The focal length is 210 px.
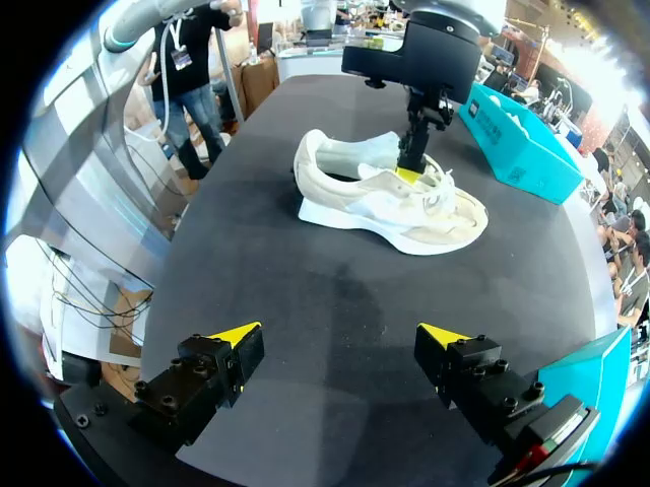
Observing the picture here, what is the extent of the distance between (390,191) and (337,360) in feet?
0.671

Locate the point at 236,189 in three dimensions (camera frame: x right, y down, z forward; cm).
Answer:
(-18.7, -11.0, 34.4)

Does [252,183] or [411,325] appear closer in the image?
[411,325]

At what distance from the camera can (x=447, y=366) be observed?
6.9 cm

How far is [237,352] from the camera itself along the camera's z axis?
0.076 m

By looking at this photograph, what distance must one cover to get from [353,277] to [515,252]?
1.012ft

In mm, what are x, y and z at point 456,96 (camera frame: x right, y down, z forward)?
(95, -124, 121)

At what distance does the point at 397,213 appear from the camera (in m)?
0.245

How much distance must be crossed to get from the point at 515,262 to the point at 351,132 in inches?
16.93

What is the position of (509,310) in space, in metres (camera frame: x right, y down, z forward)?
(0.267, 0.097, 0.247)

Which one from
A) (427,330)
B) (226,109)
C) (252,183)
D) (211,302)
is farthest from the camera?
(226,109)

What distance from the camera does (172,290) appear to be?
0.253 meters

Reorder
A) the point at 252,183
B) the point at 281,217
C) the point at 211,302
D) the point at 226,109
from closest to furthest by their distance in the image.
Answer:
the point at 211,302, the point at 281,217, the point at 252,183, the point at 226,109

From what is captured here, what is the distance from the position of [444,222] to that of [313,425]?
0.299 meters

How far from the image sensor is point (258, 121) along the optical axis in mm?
463

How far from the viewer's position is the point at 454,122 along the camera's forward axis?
0.502 meters

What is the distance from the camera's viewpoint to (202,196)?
1.111ft

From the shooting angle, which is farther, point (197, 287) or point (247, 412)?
point (197, 287)

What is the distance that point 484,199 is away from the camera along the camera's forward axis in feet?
1.150

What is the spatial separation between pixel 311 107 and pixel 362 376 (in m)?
0.623

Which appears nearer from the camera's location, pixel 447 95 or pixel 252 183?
pixel 447 95

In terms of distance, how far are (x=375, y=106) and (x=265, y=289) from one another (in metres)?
0.563

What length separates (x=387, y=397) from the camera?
20.3cm
